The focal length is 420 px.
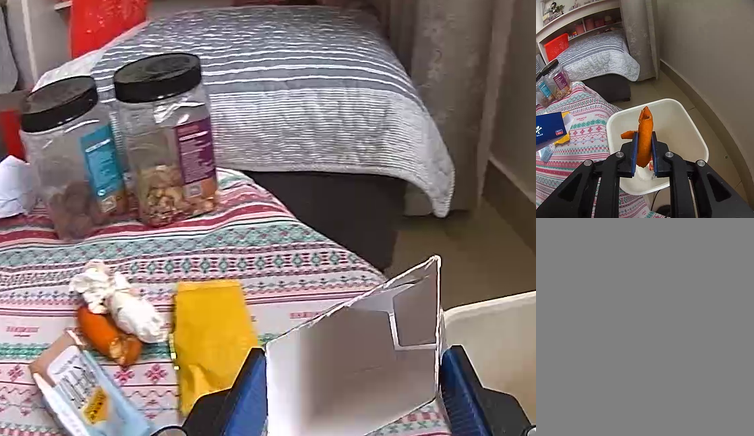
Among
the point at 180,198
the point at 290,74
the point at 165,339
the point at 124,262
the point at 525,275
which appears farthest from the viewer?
the point at 525,275

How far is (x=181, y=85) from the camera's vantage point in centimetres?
38.3

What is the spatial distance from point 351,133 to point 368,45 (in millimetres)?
205

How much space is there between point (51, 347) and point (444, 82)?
2.223 feet

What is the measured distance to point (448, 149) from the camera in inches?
28.50

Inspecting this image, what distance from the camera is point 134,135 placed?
400 millimetres

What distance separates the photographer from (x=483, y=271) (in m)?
0.732

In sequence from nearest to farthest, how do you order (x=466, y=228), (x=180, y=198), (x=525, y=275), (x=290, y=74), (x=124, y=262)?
1. (x=124, y=262)
2. (x=180, y=198)
3. (x=290, y=74)
4. (x=525, y=275)
5. (x=466, y=228)

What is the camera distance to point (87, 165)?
40.9cm

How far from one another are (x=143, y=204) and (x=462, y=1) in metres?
0.567

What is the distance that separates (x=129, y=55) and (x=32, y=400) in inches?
18.98

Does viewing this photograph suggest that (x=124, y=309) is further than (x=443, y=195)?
No

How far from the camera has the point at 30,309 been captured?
367 millimetres

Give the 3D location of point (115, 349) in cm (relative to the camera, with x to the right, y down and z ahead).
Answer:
(-13.3, 10.6, 32.3)

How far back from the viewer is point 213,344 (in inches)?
12.40

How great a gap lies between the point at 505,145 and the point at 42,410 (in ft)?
3.236

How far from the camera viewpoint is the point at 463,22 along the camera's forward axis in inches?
22.96

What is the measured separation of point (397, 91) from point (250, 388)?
483 millimetres

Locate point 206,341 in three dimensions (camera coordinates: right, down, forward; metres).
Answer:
(-0.051, 0.095, 0.316)

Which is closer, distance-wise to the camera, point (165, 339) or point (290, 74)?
point (165, 339)

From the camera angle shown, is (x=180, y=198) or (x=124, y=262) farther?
(x=180, y=198)

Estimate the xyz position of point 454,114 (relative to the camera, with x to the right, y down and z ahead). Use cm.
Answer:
(32.6, -19.3, 67.8)

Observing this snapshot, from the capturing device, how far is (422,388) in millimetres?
104
